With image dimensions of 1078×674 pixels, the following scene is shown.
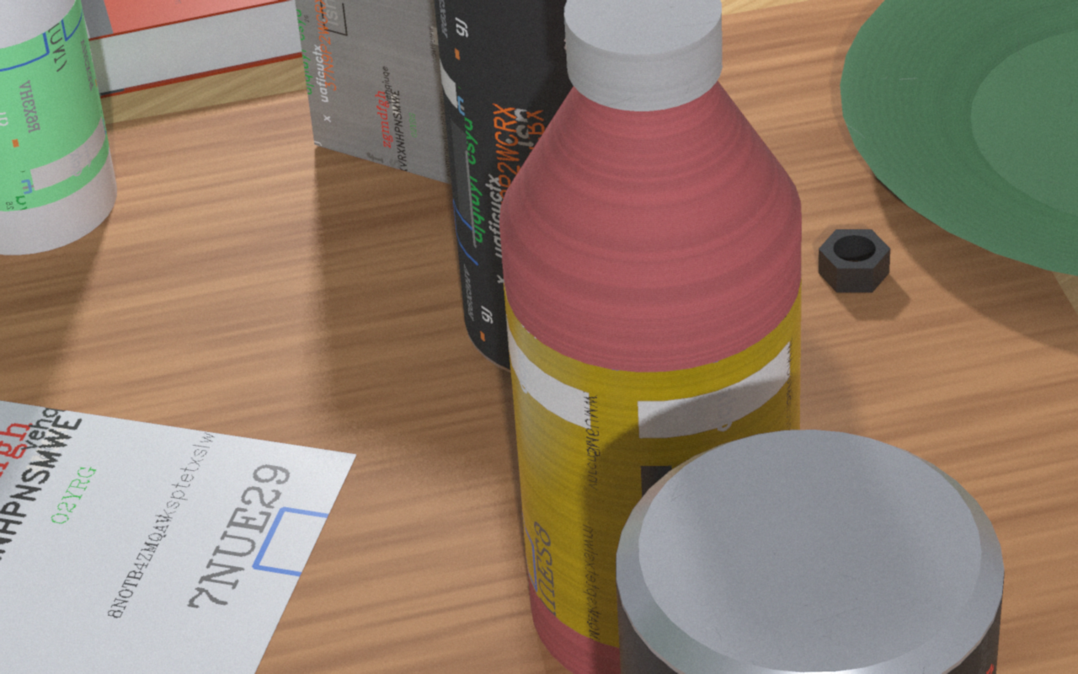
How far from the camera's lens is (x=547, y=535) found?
582 mm

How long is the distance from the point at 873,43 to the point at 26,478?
0.267 m

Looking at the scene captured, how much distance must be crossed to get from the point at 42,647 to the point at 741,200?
204 mm

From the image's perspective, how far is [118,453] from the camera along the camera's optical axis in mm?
667

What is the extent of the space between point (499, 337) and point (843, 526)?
21.9 centimetres

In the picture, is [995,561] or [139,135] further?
[139,135]

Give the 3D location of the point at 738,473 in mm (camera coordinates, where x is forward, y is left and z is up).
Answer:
(474, -35, -24)

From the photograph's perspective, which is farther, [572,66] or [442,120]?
[442,120]

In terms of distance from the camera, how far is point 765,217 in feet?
1.742

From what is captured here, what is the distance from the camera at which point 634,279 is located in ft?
1.715

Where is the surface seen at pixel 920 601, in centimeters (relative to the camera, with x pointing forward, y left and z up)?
(44.9, -6.3, -4.4)

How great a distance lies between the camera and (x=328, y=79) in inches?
29.11

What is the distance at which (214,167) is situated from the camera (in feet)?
2.475

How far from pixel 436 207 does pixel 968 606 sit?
0.314 m

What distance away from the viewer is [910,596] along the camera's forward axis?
450 mm

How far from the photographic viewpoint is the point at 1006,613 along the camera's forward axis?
0.611m

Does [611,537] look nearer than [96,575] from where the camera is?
Yes
